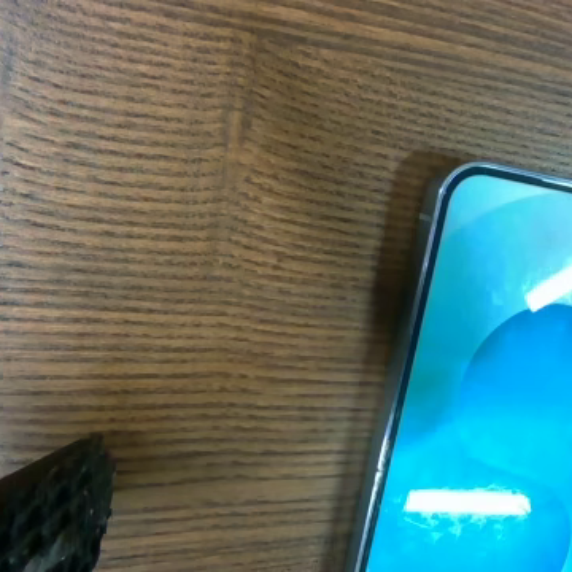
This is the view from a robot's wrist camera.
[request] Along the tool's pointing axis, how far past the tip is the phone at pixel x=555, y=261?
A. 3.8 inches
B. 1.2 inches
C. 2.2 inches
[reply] B
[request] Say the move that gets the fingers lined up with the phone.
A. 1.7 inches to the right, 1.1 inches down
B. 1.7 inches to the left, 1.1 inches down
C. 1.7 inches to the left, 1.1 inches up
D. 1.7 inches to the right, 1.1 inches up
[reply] D
